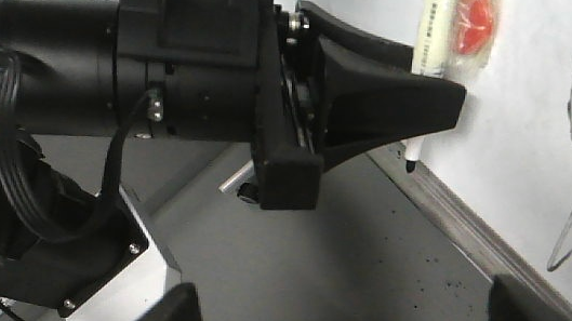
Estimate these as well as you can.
How far is the marker at (430,50) laterally from where the fingertips are? Reply in plain English.
Taken left-right from the claw, the marker at (430,50) is located 4.1 centimeters right.
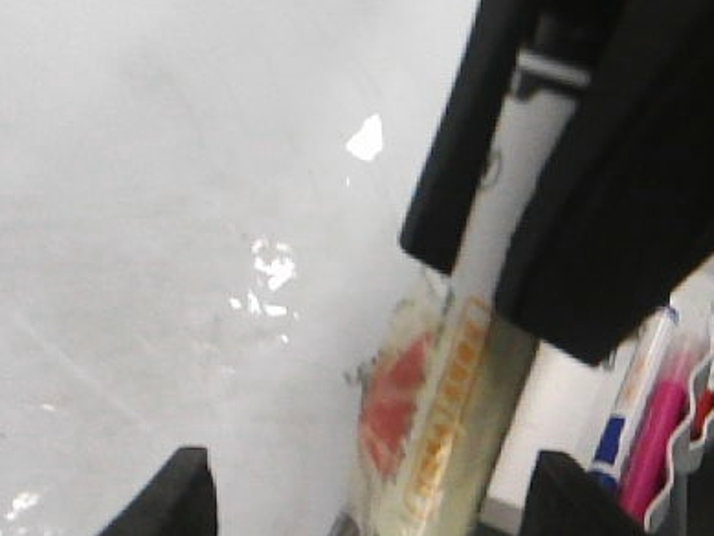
How far is the marker at (613,448) laterally from where the fingertips are? Reply in plain English.
Taken left-right from the claw, the marker at (613,448) is located 12.2 centimeters right.
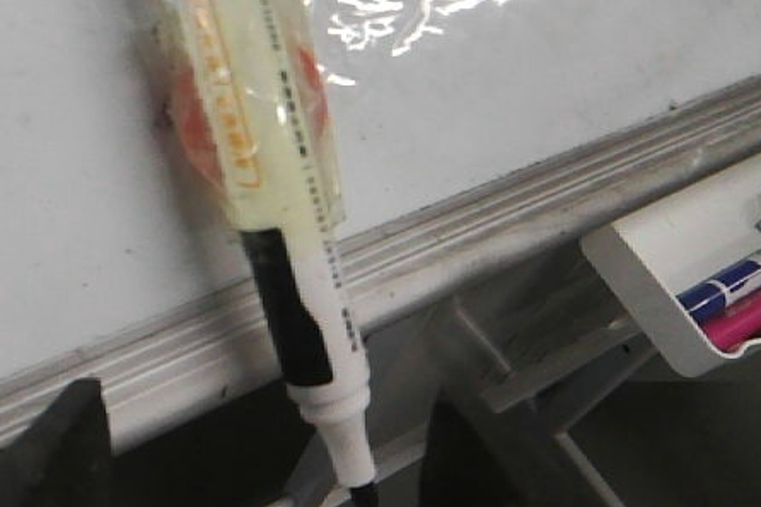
How far is the marker at (248,103) laterally from where the fingertips are? Reply in plain English.
Taken left-right from the claw, the marker at (248,103) is located 0.3 centimeters left.
